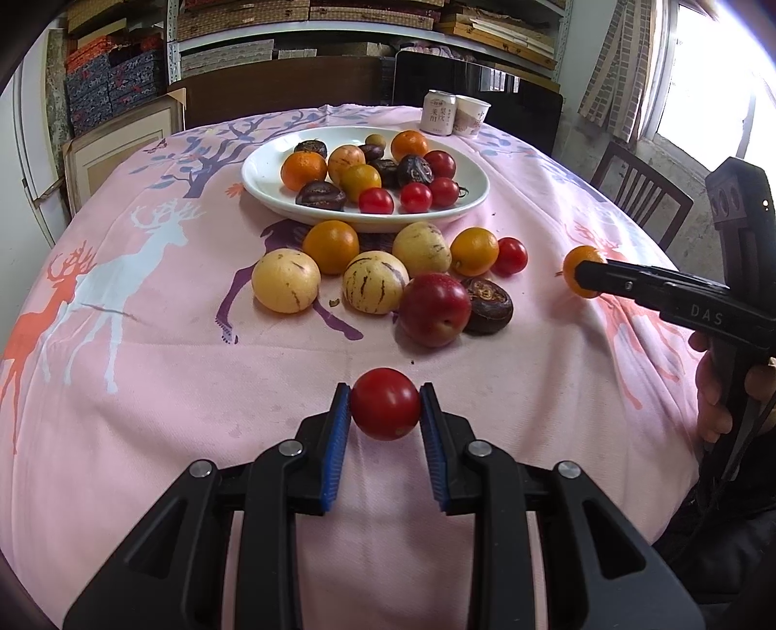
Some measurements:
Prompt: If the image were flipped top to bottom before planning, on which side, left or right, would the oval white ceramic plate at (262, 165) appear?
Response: Left.

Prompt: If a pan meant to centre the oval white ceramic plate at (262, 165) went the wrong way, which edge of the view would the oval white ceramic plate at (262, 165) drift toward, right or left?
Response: Left.

